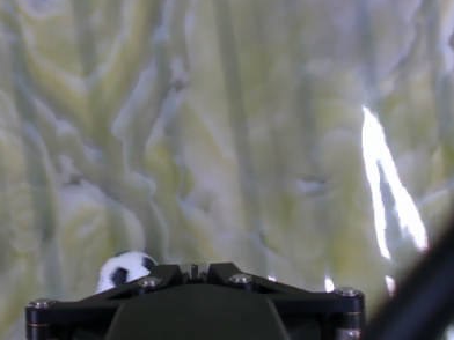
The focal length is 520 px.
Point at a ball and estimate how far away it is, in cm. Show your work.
Pixel: (125, 267)
Endpoints: (98, 277), (152, 258)
Size in pixels = √((152 − 98)² + (277 − 258)²) = 57 px
Actual size ≈ 3.0 cm
Depth = focal length × actual size / size in pixels = 520 × 3.0 / 57 = 27.4 cm
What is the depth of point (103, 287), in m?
0.269
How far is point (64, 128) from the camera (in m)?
0.300
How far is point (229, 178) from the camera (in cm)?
30.3
